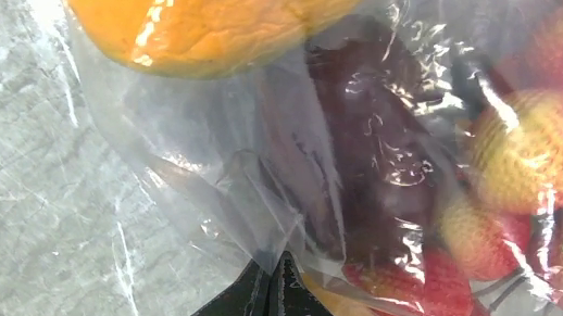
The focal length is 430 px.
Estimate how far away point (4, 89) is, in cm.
16.7
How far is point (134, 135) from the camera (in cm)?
18.4
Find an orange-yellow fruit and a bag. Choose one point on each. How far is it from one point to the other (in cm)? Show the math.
Orange-yellow fruit: pixel (537, 151), depth: about 15.0 cm
Bag: pixel (407, 116), depth: about 16.6 cm
Gap across the image: about 4.5 cm
Depth gap = 16.6 - 15.0 = 1.6 cm
Total distance = sqrt(gap across the image^2 + depth gap^2) = sqrt(4.5^2 + 1.6^2) = 4.8 cm
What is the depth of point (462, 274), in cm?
16.7
